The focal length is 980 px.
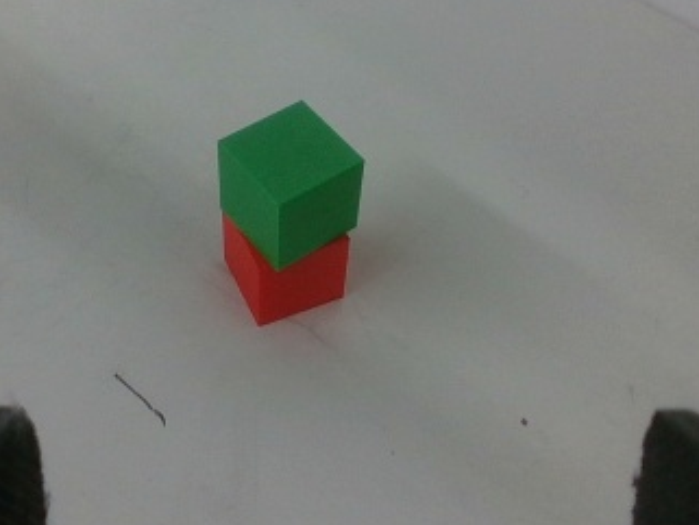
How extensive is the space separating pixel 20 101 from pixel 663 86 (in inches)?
16.42

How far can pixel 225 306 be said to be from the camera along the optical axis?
0.524 m

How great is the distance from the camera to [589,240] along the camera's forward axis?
576 mm

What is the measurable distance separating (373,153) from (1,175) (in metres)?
0.221

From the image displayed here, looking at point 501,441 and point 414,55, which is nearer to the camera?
point 501,441

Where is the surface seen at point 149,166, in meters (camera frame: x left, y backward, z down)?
(0.119, -0.576, -0.057)

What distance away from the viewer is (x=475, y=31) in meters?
0.677

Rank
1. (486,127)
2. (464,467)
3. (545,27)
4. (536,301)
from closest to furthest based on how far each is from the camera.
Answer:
1. (464,467)
2. (536,301)
3. (486,127)
4. (545,27)

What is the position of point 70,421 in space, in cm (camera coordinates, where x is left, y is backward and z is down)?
(13.5, -47.7, 7.7)

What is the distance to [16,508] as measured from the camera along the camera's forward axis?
10.5 cm

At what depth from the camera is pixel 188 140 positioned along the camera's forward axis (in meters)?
0.590

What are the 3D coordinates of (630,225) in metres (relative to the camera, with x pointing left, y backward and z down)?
(-0.163, -0.587, -0.022)

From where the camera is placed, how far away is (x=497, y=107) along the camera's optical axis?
0.632 m

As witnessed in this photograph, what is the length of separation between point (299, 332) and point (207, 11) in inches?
10.28

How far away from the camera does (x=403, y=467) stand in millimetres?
481

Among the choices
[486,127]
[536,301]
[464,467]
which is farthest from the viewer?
[486,127]

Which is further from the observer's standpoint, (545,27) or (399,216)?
(545,27)

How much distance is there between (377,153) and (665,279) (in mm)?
179

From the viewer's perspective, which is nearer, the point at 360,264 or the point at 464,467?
the point at 464,467

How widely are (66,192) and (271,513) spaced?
0.224 m

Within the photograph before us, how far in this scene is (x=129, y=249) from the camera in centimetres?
54.0

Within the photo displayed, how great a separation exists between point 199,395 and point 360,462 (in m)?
0.086

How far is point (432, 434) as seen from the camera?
49.2 centimetres
